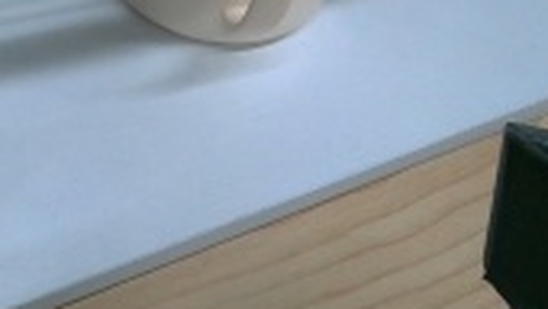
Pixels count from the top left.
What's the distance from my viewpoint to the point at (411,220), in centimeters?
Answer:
24.3 cm.
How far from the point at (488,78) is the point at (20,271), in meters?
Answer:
0.184 m.
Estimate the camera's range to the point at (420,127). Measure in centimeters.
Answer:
24.8 cm.
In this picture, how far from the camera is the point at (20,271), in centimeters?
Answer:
17.6 cm.
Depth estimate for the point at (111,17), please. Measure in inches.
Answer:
9.7 in.
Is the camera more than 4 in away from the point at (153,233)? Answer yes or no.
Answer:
Yes.
